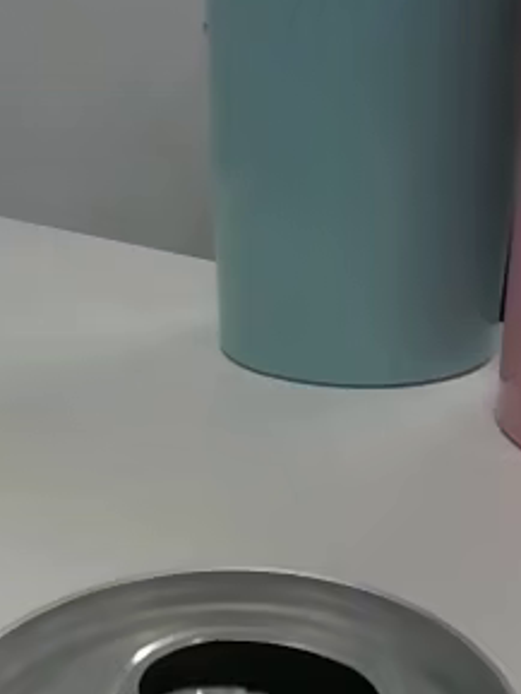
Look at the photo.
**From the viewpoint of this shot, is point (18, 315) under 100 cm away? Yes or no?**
Yes

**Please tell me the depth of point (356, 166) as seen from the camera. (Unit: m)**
Point (356, 166) appears at a camera distance of 0.433 m.

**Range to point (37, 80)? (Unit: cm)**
The z-distance from the camera to point (37, 80) is 171.0 cm.

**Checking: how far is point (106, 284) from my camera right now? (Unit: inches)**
Point (106, 284) has a depth from the camera of 26.3 in.

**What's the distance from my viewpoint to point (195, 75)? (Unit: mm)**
Looking through the camera, point (195, 75) is about 1987 mm away.

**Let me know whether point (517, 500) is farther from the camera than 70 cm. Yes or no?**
No

